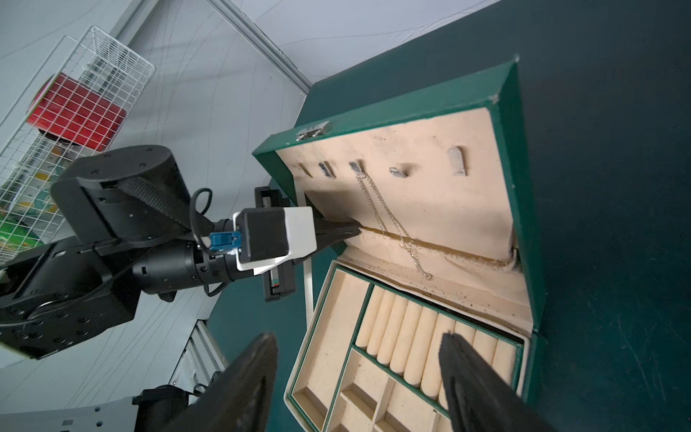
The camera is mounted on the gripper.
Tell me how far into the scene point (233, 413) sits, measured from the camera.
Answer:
6.5 cm.
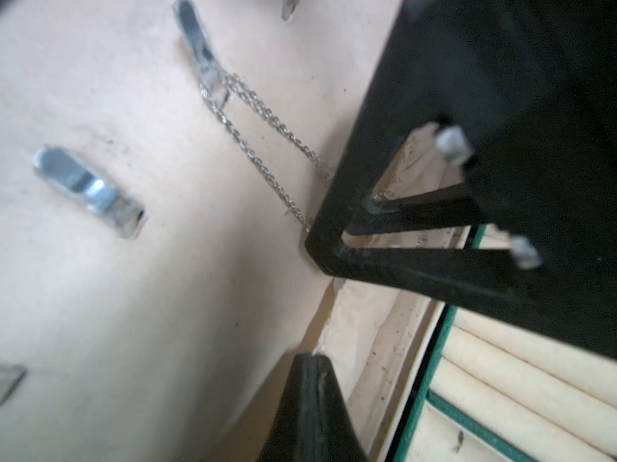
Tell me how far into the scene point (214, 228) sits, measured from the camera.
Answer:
7.7 cm.
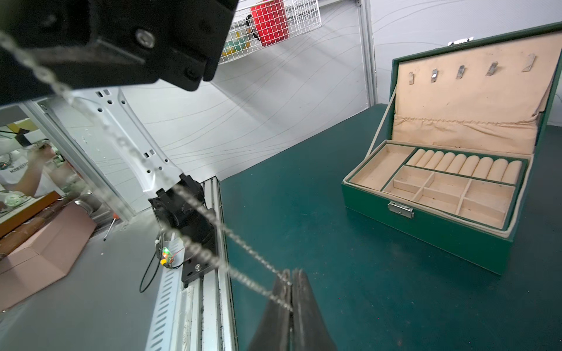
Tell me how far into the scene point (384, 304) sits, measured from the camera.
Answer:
25.7 cm.
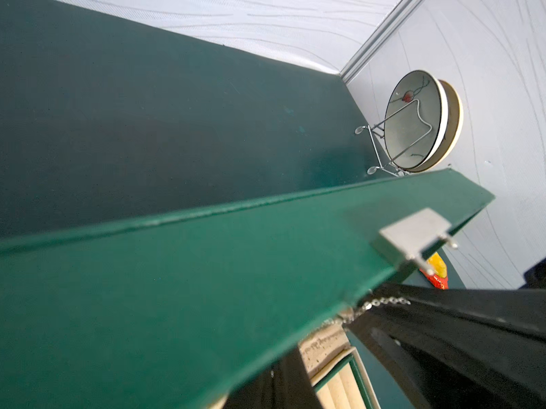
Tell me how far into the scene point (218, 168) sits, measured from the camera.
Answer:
28.8 cm.
